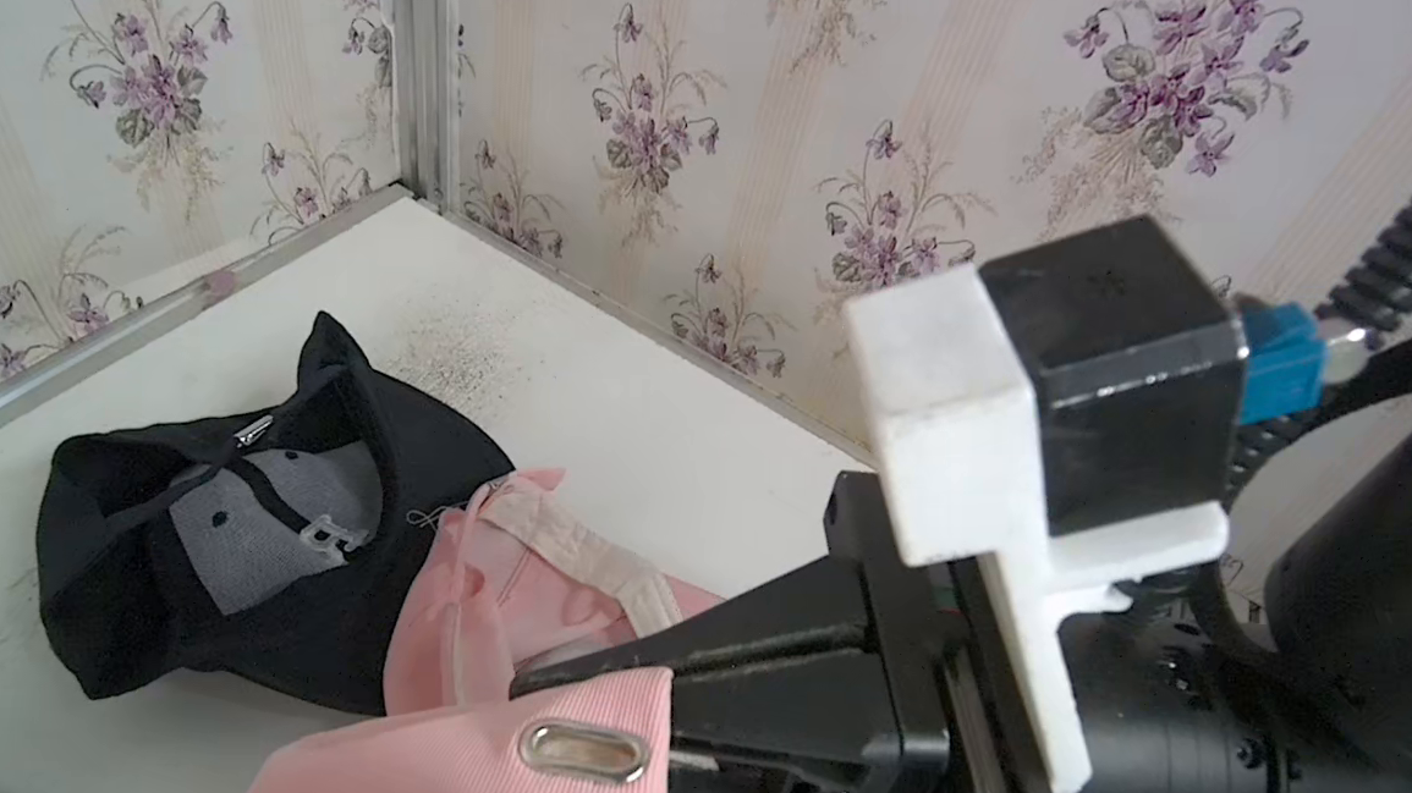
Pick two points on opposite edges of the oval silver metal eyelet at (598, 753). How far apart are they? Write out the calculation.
Real span ≈ 2.6 cm
Opposite edges: (517, 742), (648, 761)
Span in the image = sqrt((648 - 517)^2 + (761 - 742)^2) = 132 px
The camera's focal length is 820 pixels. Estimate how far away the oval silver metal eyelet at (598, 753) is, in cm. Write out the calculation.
Depth = focal length * real span / span in the image = 820 * 2.6 / 132 = 16.2 cm
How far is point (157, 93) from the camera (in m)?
0.554
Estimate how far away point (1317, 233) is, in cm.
48.2
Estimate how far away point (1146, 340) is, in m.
0.100
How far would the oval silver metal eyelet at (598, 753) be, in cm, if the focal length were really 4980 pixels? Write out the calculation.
Depth = focal length * real span / span in the image = 4980 * 2.6 / 132 = 98.1 cm
